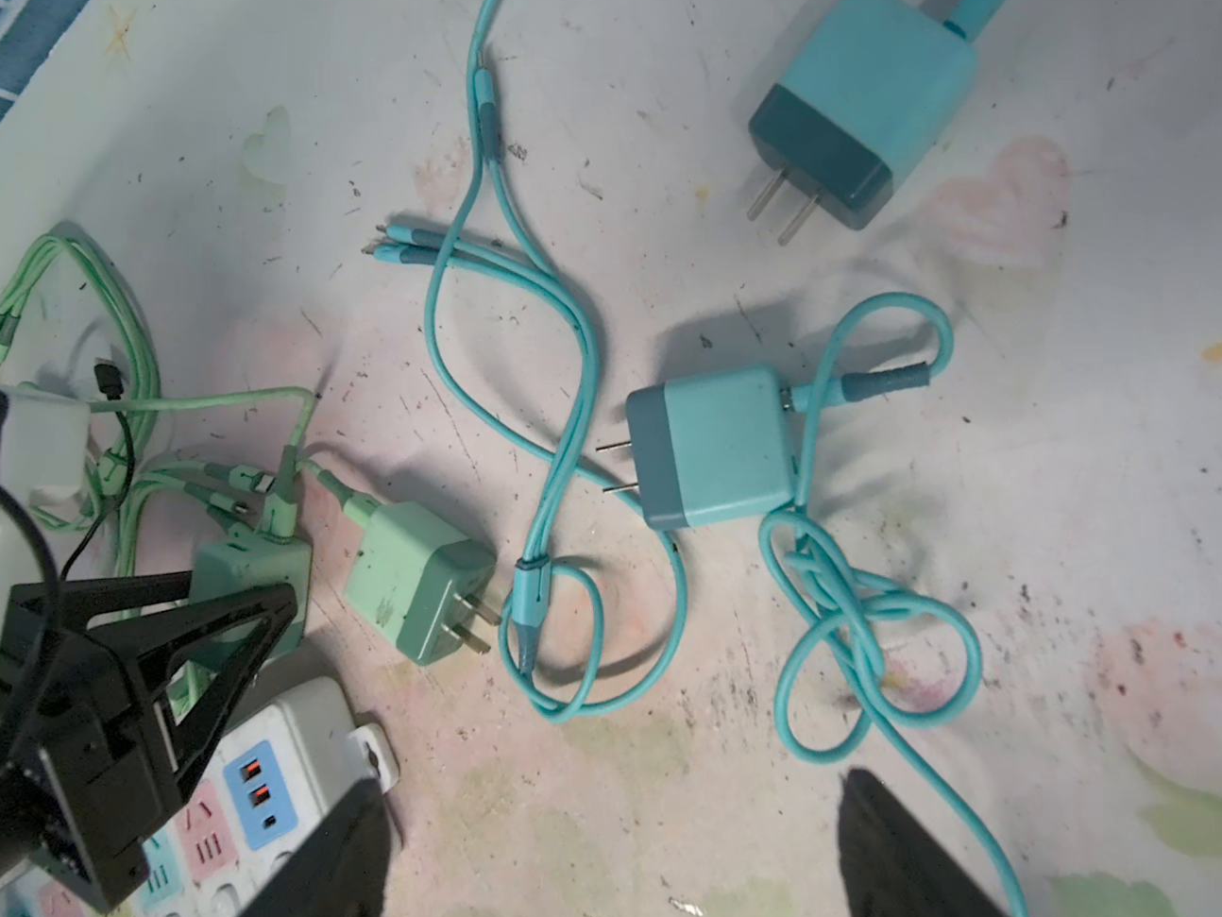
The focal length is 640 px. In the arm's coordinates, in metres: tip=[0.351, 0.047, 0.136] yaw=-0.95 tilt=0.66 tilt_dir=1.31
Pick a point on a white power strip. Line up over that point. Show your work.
White power strip: pixel (312, 729)
Spot straight below the gripper: (766, 618)
Gap right in the image ≈ -0.176 m
Gap up in the image ≈ -0.054 m
Image right, in the arm's axes = (cos(yaw), sin(yaw)) = (cos(-0.95), sin(-0.95)) = (0.582, -0.813)
Image up, in the arm's axes = (-sin(yaw), cos(yaw)) = (0.813, 0.582)
Move = gap right × image right + gap up × image up = -0.176 × (0.582, -0.813) + (-0.054) × (0.813, 0.582) = (-0.146, 0.112) m
New position = tip + move = (0.351, 0.047) + (-0.146, 0.112) = (0.205, 0.159) m
Distance to move = √((-0.146)² + 0.112²) = 0.184 m
Lined up before moving (within 0.02 m)? 0.184 ≥ 0.02, so no
